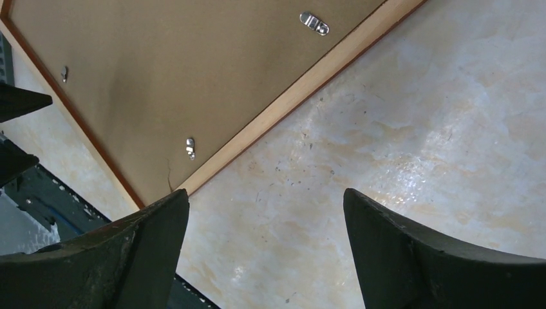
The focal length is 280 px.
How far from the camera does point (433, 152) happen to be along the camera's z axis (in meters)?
0.20

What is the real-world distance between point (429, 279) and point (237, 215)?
248 mm

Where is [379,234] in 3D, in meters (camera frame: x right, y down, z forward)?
(0.038, 0.028, 0.100)

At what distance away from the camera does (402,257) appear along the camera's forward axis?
3.25 inches

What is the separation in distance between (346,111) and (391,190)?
0.07 m

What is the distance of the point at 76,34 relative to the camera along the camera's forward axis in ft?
1.01

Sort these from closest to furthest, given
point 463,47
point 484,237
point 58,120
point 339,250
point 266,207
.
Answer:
point 463,47 < point 484,237 < point 339,250 < point 266,207 < point 58,120

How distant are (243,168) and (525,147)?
0.22 meters

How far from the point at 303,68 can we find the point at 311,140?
0.198ft

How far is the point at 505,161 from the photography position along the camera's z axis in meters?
0.19

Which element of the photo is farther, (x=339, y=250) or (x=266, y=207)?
(x=266, y=207)

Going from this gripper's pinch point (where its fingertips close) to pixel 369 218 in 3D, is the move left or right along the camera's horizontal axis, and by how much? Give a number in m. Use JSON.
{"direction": "right", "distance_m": 0.042}

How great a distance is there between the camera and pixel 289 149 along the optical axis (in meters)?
0.25

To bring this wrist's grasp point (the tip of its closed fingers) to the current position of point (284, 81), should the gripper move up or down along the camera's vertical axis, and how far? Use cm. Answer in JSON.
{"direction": "up", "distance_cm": 8.2}

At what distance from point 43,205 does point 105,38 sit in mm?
341

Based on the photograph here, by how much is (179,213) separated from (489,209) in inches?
8.42

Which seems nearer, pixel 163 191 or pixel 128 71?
pixel 128 71

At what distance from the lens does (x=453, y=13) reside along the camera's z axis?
0.580ft

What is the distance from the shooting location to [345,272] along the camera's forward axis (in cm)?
26.7

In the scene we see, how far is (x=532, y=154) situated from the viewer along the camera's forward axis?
7.13 inches

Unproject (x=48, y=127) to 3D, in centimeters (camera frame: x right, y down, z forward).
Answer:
(-32.8, -4.2, 40.2)

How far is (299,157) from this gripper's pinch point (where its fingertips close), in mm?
108

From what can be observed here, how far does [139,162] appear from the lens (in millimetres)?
328

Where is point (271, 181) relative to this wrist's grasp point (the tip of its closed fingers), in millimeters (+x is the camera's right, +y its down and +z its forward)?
(2, 4, 122)

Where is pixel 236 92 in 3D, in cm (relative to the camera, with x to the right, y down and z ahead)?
(-3.3, -5.7, 25.0)

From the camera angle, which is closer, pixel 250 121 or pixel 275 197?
pixel 250 121

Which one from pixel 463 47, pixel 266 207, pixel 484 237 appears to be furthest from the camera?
pixel 266 207
